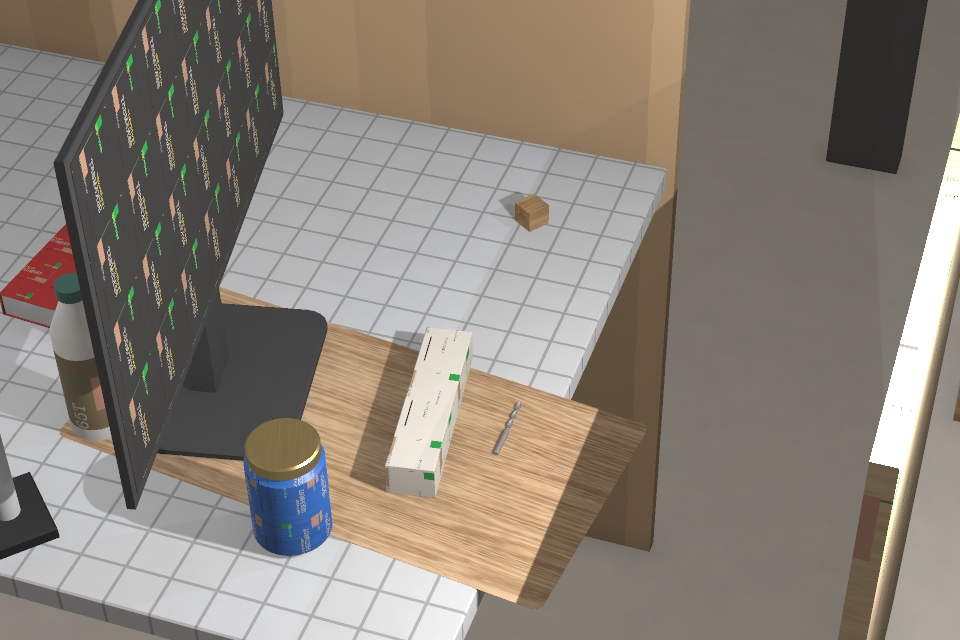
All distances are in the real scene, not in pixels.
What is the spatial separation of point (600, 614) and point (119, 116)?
126.1cm

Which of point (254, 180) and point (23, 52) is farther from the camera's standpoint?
point (23, 52)

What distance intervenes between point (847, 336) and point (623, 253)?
38.75 inches

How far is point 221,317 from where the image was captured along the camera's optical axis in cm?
181.7

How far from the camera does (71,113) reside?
2.211 meters

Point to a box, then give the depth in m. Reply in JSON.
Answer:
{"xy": [429, 413], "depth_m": 1.752}

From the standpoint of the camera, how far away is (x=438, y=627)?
1.602 metres

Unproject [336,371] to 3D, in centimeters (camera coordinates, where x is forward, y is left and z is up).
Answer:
(185.4, 14.7, -5.3)

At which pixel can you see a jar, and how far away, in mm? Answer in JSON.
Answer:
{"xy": [287, 487], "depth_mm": 1601}

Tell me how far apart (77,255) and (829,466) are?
5.105 ft

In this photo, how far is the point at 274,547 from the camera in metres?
1.656

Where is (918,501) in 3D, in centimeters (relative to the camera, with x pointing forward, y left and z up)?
(260.4, -62.9, -26.1)

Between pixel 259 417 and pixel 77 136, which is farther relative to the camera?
pixel 259 417

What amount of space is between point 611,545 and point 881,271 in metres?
0.762

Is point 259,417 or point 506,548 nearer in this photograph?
point 506,548

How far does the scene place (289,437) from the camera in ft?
5.317

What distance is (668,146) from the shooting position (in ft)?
6.842

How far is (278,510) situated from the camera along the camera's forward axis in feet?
5.315

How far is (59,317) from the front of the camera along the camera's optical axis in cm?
169.9
